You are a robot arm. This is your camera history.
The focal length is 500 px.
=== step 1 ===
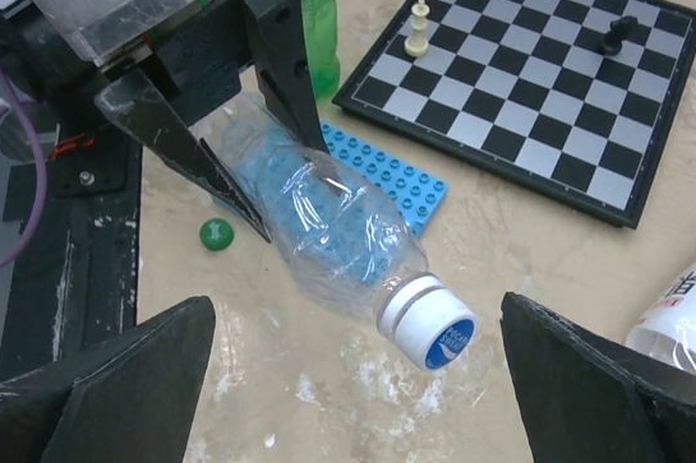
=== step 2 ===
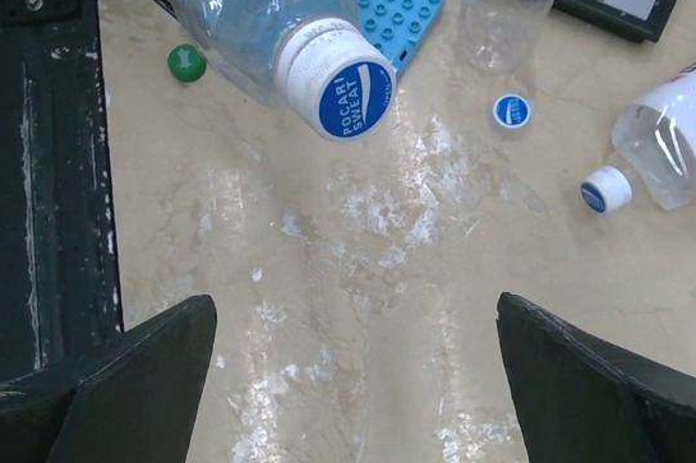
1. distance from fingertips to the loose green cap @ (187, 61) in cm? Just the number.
34.1
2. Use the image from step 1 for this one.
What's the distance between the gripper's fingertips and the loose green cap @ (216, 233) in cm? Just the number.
33.4
